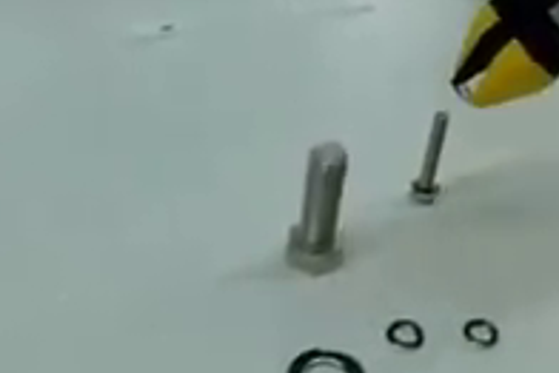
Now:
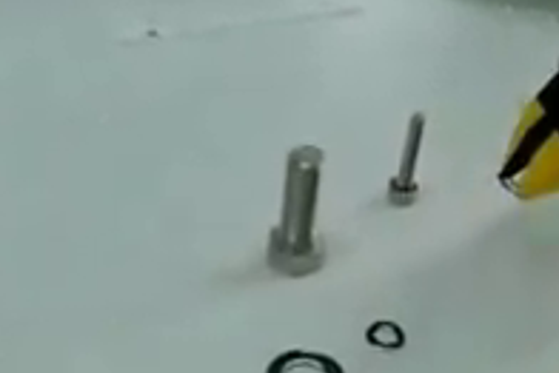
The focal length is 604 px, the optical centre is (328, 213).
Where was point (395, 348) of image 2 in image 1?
[414, 347]
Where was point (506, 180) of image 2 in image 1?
moved
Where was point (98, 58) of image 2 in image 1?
[111, 52]
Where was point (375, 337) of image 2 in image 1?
[394, 336]
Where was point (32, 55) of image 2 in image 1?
[45, 49]
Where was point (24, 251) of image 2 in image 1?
[38, 247]
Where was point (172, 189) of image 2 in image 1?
[188, 185]
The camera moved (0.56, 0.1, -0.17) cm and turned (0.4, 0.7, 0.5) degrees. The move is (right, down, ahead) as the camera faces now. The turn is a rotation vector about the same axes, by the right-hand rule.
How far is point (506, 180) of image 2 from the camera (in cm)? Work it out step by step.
Match in image 1: it moved, so can't triangulate
Depth by eye ≈ 35.5 cm
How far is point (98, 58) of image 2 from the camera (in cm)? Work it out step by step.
Match in image 1: (111, 52)
Lens distortion: too large to triangulate
Depth by eye ≈ 51.6 cm
